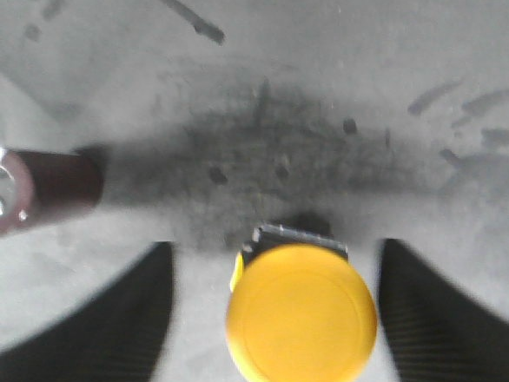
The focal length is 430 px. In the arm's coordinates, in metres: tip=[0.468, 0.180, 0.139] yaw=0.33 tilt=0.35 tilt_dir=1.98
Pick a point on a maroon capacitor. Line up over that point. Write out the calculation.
Maroon capacitor: at (47, 187)
Where the gripper would land: (277, 271)
Error right in the picture ≈ -0.076 m
Error up in the picture ≈ 0.020 m
Picture right, in the arm's axes = (cos(yaw), sin(yaw)) = (cos(0.33), sin(0.33)) = (0.946, 0.324)
Picture up, in the arm's axes = (-sin(yaw), cos(yaw)) = (-0.324, 0.946)
Move = error right * picture right + error up * picture up = -0.076 * (0.946, 0.324) + 0.020 * (-0.324, 0.946) = (-0.078, -0.006) m
New position = tip + move = (0.468, 0.180) + (-0.078, -0.006) = (0.390, 0.174) m
Distance to move = sqrt((-0.078)^2 + (-0.006)^2) = 0.078 m
Lined up before the move (within 0.02 m)? 0.078 >= 0.02, so no
